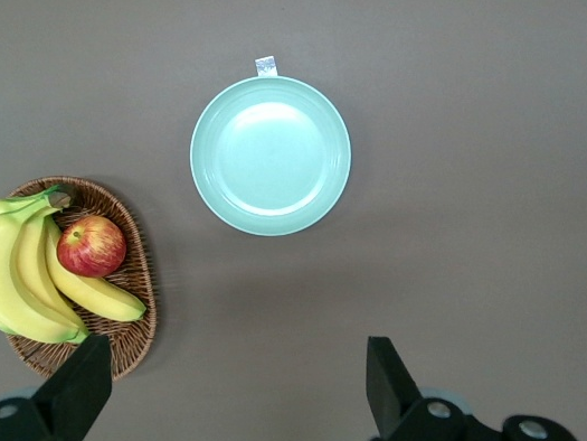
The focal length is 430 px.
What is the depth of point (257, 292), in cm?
57.6
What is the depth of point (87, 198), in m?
0.549
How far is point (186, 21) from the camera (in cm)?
54.3
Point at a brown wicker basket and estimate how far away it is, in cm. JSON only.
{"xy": [131, 338], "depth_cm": 57.0}
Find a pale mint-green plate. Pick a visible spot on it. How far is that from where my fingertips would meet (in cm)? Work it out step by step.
Where the fingertips would meet: pixel (240, 345), depth ≈ 16.4 cm
Pale mint-green plate: pixel (270, 153), depth ≈ 55.1 cm
Forward = object depth − fingertip depth = 55.1 − 16.4 = 38.7 cm
Right of the fingertips ≈ 1.4 cm
Down from the fingertips ≈ -9.8 cm
Distance = √(forward² + right² + down²) = √(38.7² + 1.4² + (-9.8)²) = 39.9 cm
